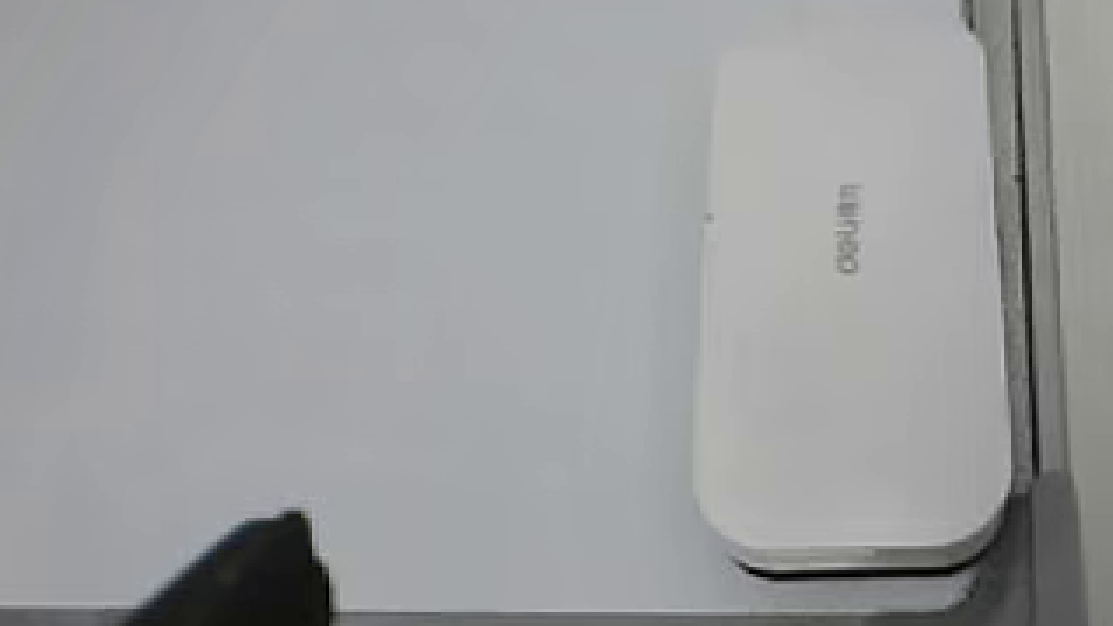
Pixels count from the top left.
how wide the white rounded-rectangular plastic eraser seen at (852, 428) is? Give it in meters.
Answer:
0.062 meters
